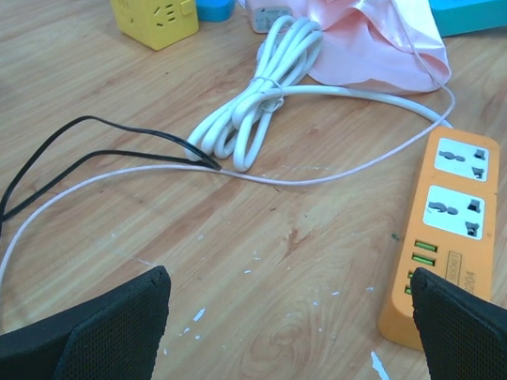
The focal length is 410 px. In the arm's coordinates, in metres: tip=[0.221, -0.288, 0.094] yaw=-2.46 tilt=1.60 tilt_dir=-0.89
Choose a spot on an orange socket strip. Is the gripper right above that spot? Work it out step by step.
Orange socket strip: pixel (451, 229)
Going straight down, the gripper lands at: (287, 364)
Gap right in the image ~ 0.092 m
Gap up in the image ~ 0.067 m
Image right, in the arm's axes = (cos(yaw), sin(yaw)) = (cos(-2.46), sin(-2.46)) = (-0.777, -0.630)
Image up, in the arm's axes = (-sin(yaw), cos(yaw)) = (0.630, -0.777)
Move = gap right * image right + gap up * image up = 0.092 * (-0.777, -0.630) + 0.067 * (0.630, -0.777) = (-0.029, -0.110) m
New position = tip + move = (0.221, -0.288) + (-0.029, -0.110) = (0.192, -0.398) m
Distance to move = sqrt((-0.029)**2 + (-0.110)**2) = 0.114 m
Lined up (within 0.02 m)? 0.114 >= 0.02, so no
